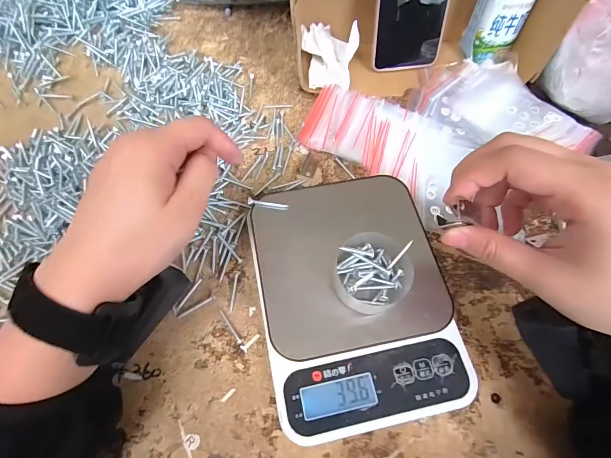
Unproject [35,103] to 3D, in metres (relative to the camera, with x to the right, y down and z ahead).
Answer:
(-0.299, -0.139, 0.369)

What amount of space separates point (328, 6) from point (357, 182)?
0.229m

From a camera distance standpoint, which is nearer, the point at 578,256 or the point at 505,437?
the point at 578,256

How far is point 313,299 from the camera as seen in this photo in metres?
0.257

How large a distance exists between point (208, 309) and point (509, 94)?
0.397 metres

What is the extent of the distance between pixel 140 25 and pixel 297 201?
0.327 metres

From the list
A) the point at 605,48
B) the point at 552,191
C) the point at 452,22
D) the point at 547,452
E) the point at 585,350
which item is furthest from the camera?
the point at 452,22

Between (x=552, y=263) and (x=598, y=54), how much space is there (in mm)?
283

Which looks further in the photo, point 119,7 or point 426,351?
point 119,7

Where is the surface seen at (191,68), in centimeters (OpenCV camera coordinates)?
(-13.4, -18.8, 39.3)

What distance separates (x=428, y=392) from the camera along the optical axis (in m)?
0.242

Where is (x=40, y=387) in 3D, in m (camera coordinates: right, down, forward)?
(-0.141, 0.084, 0.177)

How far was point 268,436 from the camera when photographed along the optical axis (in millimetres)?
243

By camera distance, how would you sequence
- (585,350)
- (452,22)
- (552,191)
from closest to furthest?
(552,191) < (585,350) < (452,22)

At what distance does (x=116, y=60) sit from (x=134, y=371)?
1.141 ft

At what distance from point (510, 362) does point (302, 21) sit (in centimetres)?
39.7

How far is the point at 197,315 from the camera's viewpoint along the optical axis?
27.8 centimetres

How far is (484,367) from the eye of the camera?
0.269m

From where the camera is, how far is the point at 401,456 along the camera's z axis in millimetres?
241

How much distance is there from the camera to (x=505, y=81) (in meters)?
0.391

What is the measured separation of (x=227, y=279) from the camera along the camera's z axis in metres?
0.292

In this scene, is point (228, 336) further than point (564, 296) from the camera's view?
Yes

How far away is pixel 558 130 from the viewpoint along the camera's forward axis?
0.360 metres
